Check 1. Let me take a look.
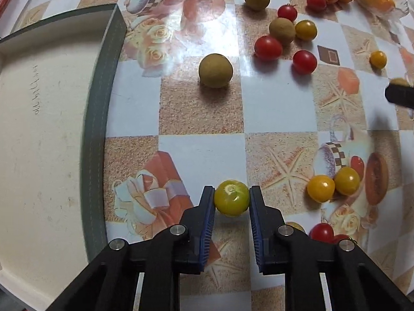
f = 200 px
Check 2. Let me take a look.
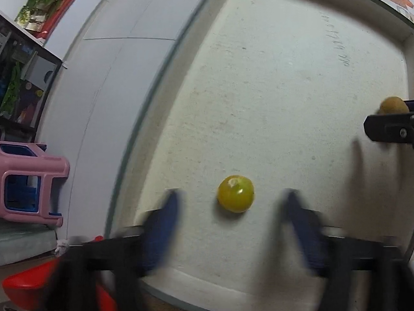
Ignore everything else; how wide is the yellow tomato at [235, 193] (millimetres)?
22mm
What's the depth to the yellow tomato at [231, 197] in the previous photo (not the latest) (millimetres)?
110mm
